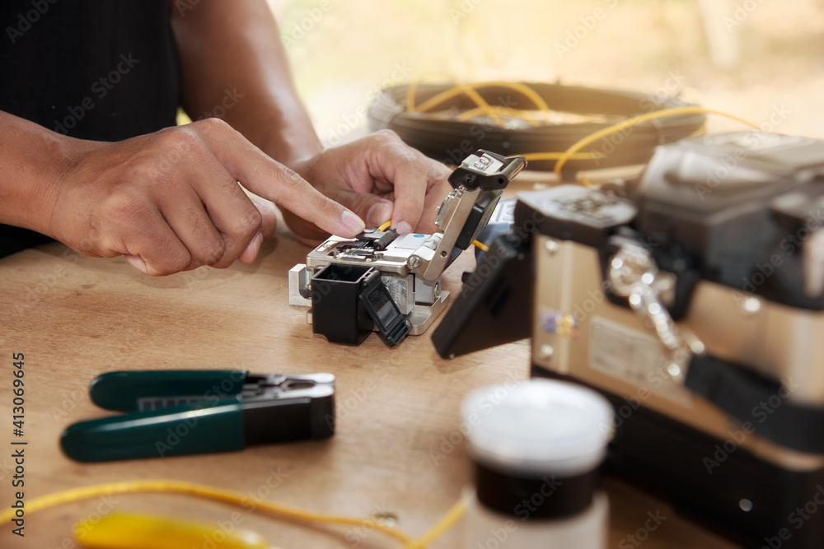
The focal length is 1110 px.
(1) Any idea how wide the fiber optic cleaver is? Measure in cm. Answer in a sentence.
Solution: That'd be about 6 cm.
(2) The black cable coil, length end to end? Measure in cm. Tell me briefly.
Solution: Around 27 cm, longest side.
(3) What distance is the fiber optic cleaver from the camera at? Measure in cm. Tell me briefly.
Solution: 61 cm, roughly.
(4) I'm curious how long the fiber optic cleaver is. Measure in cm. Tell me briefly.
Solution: About 15 cm, I think.
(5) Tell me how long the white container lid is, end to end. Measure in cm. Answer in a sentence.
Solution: I make the white container lid about 5 cm.
